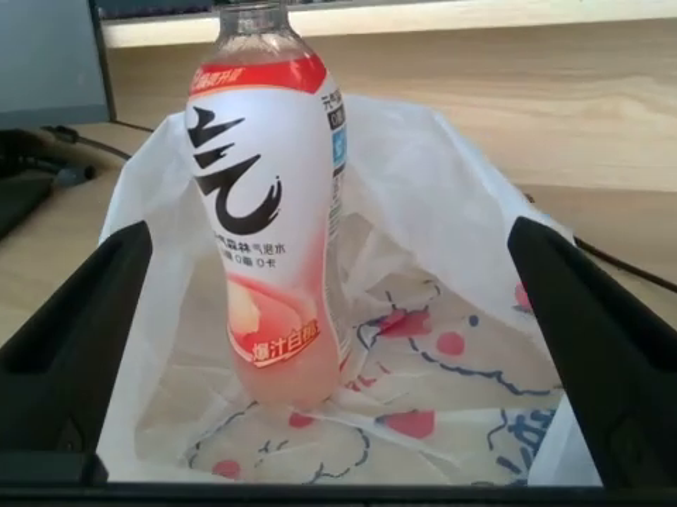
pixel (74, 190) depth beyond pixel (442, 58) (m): 0.089
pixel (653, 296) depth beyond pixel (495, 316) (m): 0.045
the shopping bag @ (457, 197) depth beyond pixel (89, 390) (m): 0.184
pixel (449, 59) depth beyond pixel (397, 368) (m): 0.154
